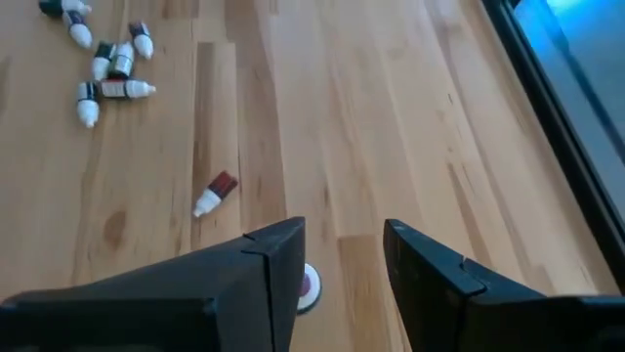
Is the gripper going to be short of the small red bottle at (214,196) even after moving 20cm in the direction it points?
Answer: no
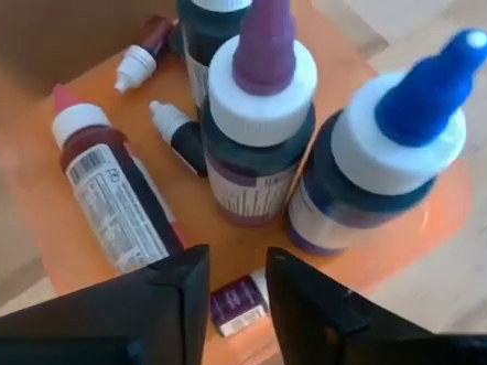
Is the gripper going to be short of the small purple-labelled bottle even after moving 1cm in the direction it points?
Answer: yes
